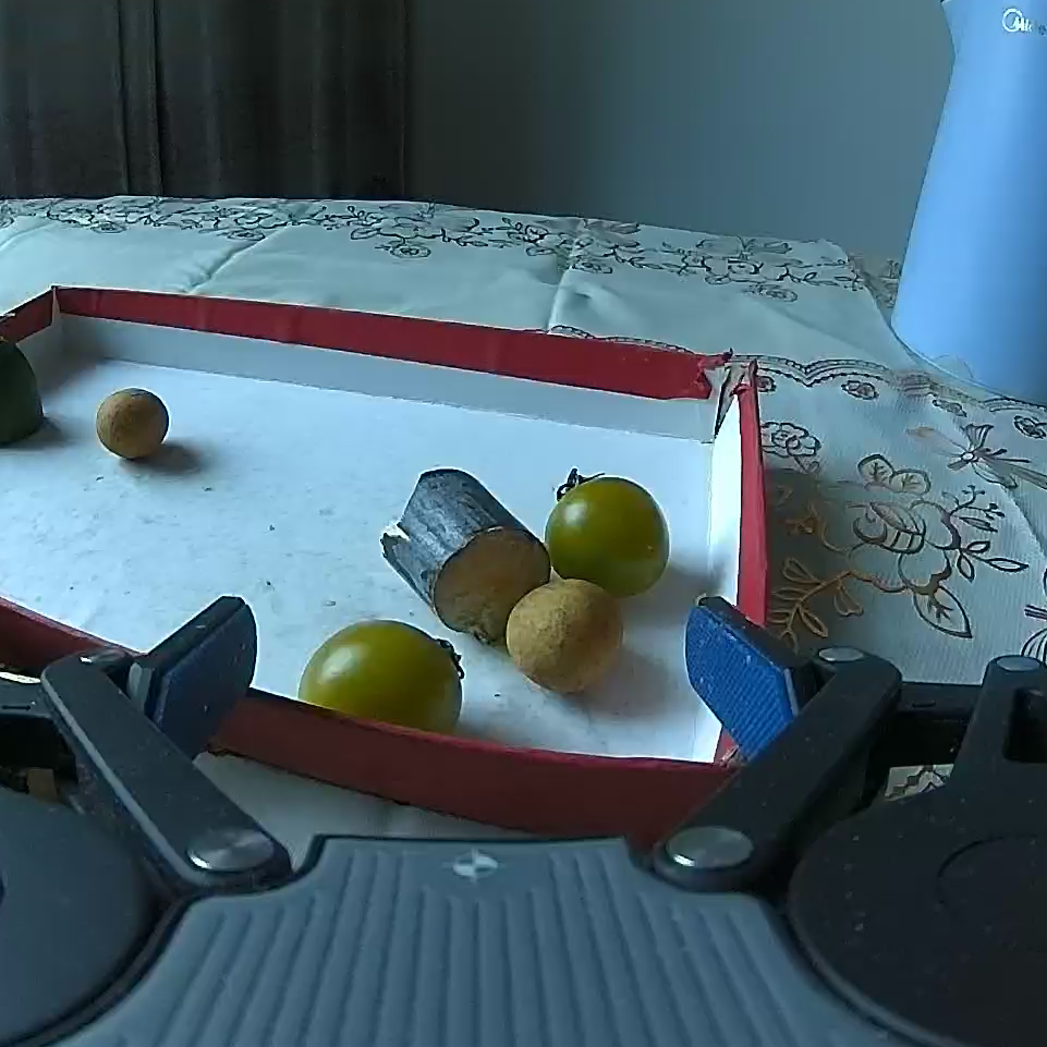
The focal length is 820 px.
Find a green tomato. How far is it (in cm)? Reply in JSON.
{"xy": [379, 670], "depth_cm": 16.6}
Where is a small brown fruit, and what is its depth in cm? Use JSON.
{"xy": [567, 625], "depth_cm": 19.0}
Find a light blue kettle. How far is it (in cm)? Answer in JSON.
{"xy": [1026, 291], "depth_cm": 35.8}
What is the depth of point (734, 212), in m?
1.13
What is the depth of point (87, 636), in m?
0.16
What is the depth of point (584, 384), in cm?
31.5
